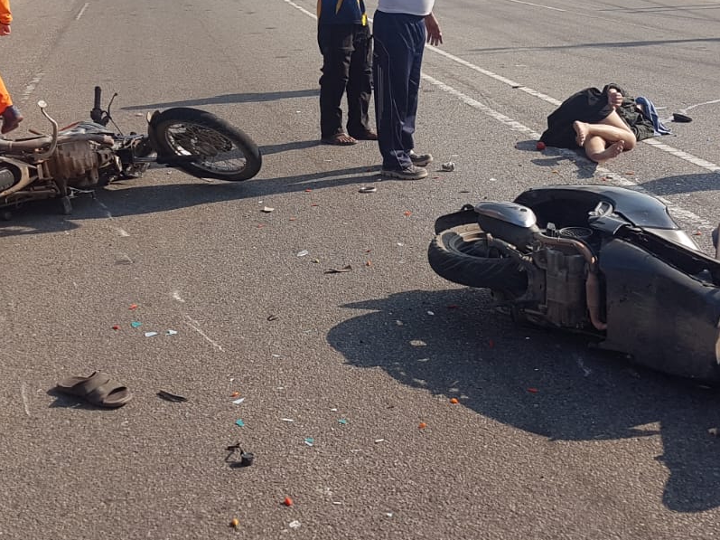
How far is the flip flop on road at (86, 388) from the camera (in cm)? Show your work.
Endpoints: (58, 381), (129, 401)
True size ~ 27.4 cm
Size in the image = sqrt((129 - 58)**2 + (401 - 381)**2) = 74 px
Focal length ~ 1010 px
Distance from the camera = focal length * true size / size in the image = 1010 * 27.4 / 74 = 374.0 cm
